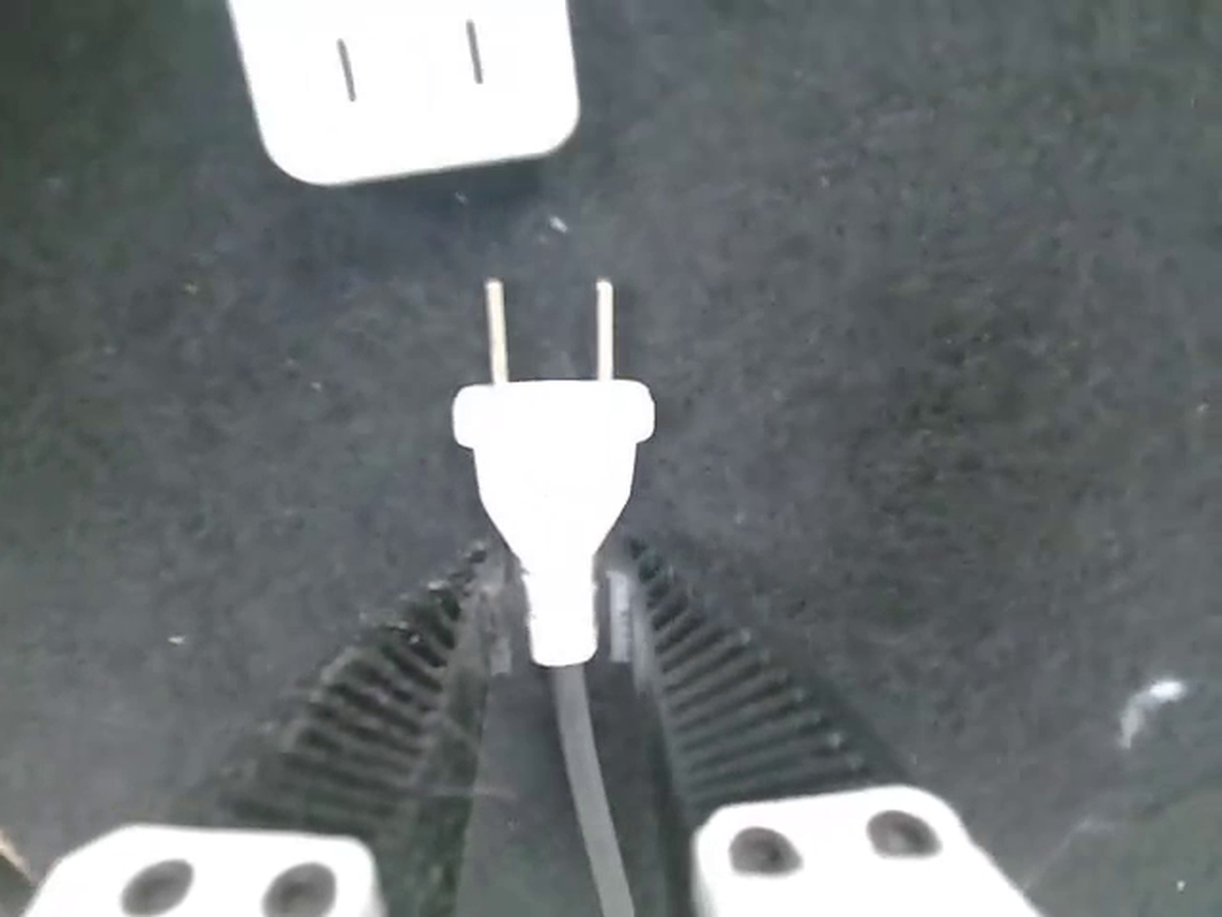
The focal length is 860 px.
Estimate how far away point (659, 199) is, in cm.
10.9
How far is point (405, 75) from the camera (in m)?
0.085
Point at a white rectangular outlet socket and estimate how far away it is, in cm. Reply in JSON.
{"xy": [371, 90], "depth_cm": 8.5}
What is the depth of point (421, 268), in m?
0.108
